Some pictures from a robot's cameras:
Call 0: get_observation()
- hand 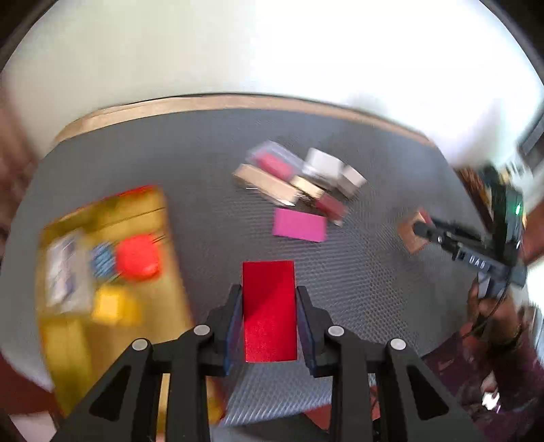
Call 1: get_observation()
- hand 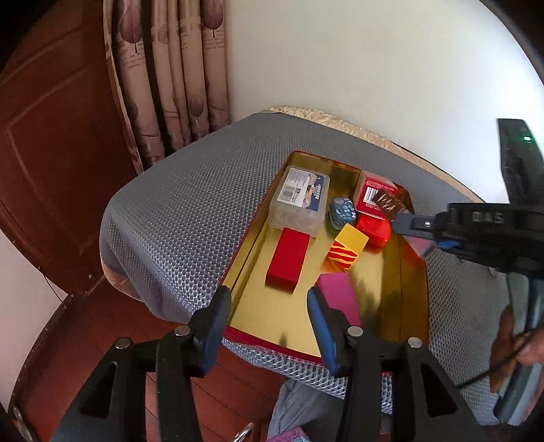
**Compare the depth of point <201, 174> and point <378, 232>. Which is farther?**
Point <201, 174>.

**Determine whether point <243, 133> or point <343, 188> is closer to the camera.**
Point <343, 188>.

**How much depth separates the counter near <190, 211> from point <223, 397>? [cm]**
Approximately 27.9 cm.

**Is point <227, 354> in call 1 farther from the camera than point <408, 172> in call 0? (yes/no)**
Yes.

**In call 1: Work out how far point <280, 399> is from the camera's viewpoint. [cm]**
Approximately 23.2 cm.

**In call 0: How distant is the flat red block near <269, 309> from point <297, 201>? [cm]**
Approximately 20.0 cm.

